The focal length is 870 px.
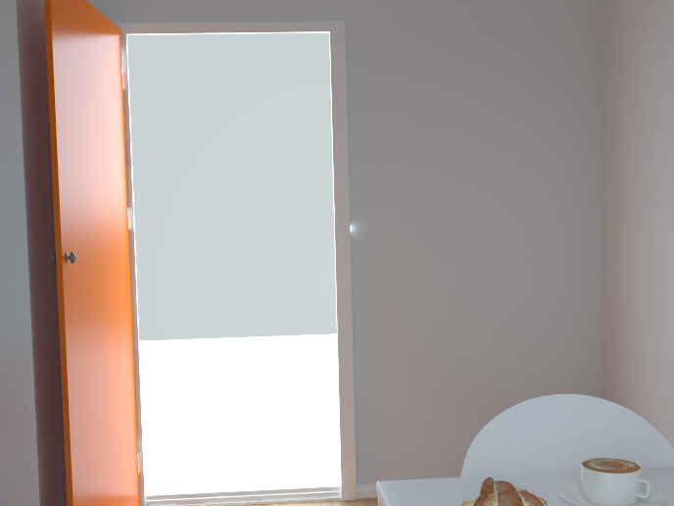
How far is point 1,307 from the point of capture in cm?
275

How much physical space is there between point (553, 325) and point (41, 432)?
7.19ft

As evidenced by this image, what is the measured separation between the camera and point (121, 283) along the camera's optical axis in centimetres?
348

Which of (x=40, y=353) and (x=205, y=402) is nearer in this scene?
(x=40, y=353)

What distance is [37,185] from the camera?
2.90 metres

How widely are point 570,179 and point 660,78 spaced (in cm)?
68

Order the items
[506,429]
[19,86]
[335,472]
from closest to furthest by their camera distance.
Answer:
[506,429], [19,86], [335,472]

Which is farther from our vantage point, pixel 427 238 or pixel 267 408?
pixel 267 408

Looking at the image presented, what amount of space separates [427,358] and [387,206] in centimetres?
69

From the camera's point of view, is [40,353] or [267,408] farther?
[267,408]

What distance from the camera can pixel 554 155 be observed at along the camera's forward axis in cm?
381

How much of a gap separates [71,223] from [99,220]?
1.11 ft

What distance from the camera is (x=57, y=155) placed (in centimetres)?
273

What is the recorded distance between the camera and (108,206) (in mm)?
3308

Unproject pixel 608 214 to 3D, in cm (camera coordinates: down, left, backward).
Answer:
(-17, -117, -376)

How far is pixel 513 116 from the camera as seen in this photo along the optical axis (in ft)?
12.4

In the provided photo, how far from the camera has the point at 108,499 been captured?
3186 mm

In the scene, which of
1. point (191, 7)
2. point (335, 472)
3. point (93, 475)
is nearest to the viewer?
point (93, 475)

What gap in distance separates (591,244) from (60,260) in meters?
2.28

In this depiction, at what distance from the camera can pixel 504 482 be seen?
52.3 inches

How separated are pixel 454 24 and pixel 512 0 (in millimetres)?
275

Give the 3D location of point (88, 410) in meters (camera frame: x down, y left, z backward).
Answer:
(0.54, 0.86, -2.98)

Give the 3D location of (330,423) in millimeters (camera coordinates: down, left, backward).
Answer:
(1911, 71, -9720)
